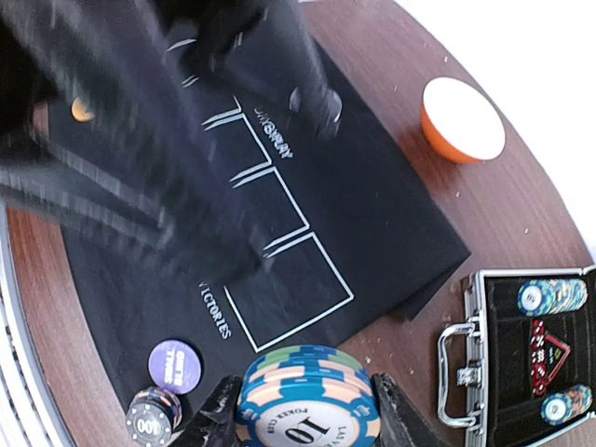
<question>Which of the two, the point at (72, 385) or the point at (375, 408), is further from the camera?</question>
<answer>The more distant is the point at (72, 385).</answer>
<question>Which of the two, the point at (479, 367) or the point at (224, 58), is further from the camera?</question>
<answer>The more distant is the point at (479, 367).</answer>
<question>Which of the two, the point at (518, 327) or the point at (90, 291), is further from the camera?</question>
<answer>The more distant is the point at (518, 327).</answer>
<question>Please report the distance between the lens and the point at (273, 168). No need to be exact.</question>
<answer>Estimated at 313 mm.</answer>
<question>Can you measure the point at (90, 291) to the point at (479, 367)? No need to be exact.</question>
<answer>My estimate is 367 mm.</answer>
